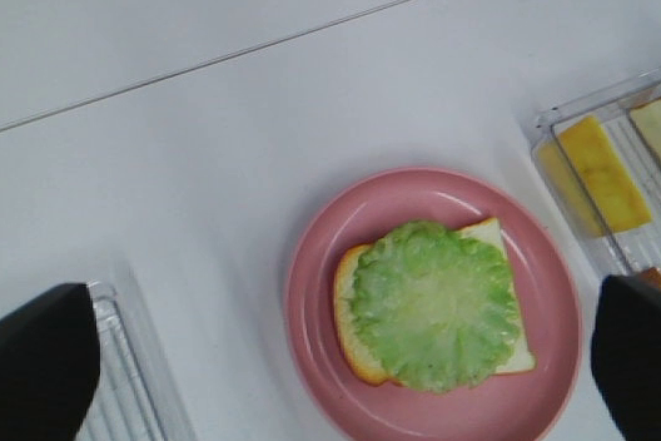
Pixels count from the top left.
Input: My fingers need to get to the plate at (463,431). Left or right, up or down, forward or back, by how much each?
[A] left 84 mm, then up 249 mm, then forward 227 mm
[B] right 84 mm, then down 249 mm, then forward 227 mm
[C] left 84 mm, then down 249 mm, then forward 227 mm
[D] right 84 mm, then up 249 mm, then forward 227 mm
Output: [B]
